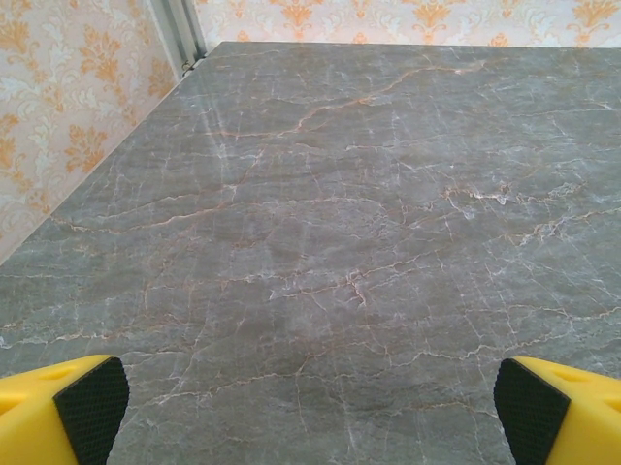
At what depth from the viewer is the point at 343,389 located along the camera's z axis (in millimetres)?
169

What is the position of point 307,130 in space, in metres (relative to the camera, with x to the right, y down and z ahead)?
(0.001, -0.083, 0.306)

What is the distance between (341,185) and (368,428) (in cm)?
15.2

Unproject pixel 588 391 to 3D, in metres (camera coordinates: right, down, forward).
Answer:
(0.053, 0.030, 0.071)

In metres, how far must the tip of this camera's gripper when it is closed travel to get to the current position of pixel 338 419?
0.082

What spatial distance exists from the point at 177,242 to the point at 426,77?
0.851ft

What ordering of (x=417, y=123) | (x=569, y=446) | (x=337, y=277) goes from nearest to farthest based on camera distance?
(x=569, y=446) → (x=337, y=277) → (x=417, y=123)

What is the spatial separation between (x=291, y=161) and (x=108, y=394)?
0.218 m

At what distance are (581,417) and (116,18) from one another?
0.475 m

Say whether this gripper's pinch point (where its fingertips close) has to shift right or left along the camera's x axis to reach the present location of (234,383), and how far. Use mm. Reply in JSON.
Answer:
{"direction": "left", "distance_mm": 34}

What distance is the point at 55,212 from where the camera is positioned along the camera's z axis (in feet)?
0.898

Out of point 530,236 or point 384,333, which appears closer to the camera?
point 384,333

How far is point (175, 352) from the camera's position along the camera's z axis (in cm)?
19.0

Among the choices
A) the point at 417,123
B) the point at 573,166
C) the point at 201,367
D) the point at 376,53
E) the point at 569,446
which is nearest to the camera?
the point at 569,446

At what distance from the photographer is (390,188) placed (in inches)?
9.89

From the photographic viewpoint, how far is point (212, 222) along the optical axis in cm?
24.8

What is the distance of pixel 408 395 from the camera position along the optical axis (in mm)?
164

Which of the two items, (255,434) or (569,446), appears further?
(255,434)

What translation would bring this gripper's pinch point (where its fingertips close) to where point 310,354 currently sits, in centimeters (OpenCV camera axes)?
(0.1, 2.3, 8.8)

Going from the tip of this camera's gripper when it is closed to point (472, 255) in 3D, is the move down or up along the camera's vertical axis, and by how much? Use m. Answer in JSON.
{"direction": "up", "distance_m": 0.023}

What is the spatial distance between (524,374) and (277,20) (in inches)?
17.69

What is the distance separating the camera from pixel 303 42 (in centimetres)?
42.4

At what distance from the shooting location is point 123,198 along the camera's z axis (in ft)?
0.906

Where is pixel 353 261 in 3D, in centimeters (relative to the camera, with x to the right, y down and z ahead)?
(2.7, 1.6, 21.5)

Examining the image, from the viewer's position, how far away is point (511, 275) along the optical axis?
198 millimetres

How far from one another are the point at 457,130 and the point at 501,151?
37 millimetres

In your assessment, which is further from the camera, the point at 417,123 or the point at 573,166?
the point at 417,123
